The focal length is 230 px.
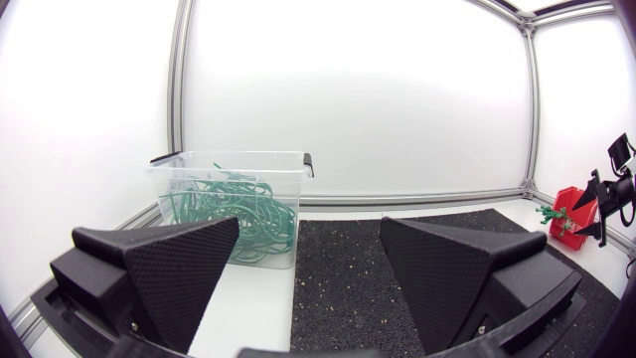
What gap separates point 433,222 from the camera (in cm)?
48.4

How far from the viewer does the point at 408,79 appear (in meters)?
0.582

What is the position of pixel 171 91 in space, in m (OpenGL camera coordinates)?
(-0.389, 0.199, -0.532)

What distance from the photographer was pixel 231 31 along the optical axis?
0.550m

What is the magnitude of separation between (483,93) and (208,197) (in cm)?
85.9

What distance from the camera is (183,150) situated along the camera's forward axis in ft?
1.970

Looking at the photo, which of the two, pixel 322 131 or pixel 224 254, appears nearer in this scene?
pixel 224 254

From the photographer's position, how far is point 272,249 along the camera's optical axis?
338 mm

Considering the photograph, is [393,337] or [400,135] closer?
[393,337]

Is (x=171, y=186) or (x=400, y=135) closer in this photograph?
(x=171, y=186)

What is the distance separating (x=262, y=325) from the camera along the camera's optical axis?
22.3 centimetres

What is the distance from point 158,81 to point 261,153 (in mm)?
362

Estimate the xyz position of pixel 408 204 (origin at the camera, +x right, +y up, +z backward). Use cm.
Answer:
(29.5, -12.3, -61.1)

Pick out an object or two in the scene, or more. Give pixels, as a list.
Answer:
- transparent bin (184, 164)

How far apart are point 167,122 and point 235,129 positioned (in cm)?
20.6

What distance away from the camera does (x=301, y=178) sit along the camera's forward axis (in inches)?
11.76

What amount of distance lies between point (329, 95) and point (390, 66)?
20.2 centimetres

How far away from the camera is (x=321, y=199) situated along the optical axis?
606mm
